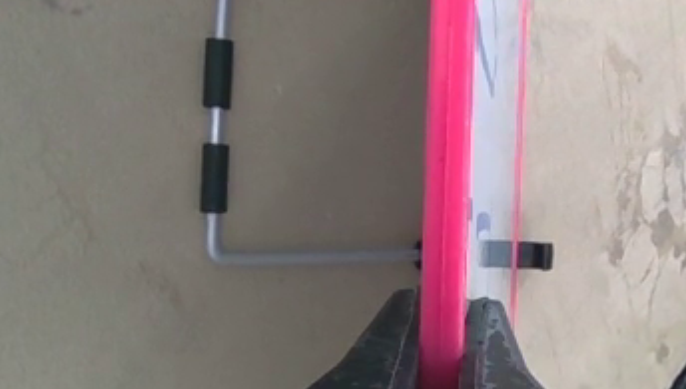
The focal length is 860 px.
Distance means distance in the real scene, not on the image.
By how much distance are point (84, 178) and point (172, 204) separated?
33mm

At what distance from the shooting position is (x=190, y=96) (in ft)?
1.100

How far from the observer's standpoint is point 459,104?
4.46 inches

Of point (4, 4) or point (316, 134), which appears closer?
point (4, 4)

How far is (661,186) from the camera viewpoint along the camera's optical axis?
49.6 centimetres

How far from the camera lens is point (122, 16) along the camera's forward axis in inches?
12.63

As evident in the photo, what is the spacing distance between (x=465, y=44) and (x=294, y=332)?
0.264m

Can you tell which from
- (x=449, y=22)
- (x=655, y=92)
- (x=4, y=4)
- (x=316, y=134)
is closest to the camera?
(x=449, y=22)

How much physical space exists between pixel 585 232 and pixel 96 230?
25.9 cm

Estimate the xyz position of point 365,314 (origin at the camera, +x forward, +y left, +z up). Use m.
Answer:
(0.382, -0.011, -0.052)

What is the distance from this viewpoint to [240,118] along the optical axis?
34.6cm

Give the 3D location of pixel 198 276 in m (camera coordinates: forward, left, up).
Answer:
(0.339, 0.053, -0.031)

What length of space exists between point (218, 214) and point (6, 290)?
77 mm

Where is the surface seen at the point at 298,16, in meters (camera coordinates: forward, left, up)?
(0.358, 0.017, 0.073)

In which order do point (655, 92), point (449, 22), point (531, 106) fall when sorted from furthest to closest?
1. point (655, 92)
2. point (531, 106)
3. point (449, 22)

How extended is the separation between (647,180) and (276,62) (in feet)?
0.817

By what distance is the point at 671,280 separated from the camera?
50.5cm

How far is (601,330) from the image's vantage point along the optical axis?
472mm

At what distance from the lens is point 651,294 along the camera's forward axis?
49.5 centimetres

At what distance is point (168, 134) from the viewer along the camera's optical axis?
331mm

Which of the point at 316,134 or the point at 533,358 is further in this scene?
the point at 533,358

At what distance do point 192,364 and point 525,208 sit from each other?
0.185 meters

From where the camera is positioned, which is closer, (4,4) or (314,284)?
(4,4)
